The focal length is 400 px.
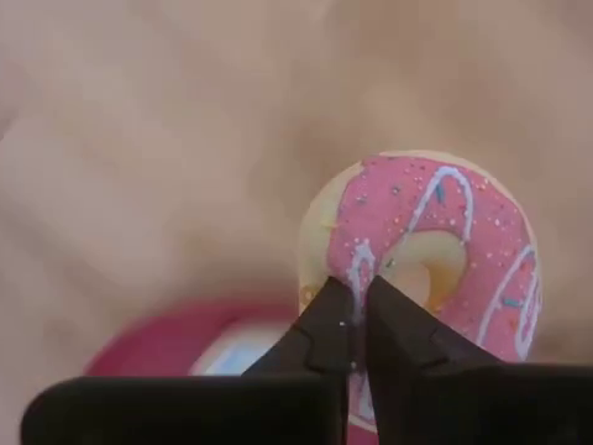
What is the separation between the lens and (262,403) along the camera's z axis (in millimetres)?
36

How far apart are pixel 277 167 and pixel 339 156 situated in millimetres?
32

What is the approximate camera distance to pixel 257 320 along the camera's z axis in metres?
0.222

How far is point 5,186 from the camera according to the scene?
0.221 m

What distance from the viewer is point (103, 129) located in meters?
0.211

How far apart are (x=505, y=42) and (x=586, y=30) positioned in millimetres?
39

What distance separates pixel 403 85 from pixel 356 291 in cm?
13.5

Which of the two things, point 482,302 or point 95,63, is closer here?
point 482,302

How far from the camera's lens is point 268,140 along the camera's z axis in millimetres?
206

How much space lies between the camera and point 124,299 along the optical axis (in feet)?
0.750

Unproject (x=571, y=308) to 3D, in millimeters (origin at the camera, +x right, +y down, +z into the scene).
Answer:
(150, 47, 210)

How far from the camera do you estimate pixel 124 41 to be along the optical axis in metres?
0.202

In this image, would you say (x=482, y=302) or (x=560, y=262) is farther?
(x=560, y=262)

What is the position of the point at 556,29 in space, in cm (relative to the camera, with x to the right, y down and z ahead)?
(12.5, -9.3, 18.6)

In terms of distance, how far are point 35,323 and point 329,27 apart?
0.745ft

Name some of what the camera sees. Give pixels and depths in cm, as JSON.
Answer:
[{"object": "pink-iced donut", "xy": [431, 249], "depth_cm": 12.1}]

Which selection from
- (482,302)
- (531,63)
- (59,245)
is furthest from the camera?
(59,245)

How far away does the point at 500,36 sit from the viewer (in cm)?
18.9
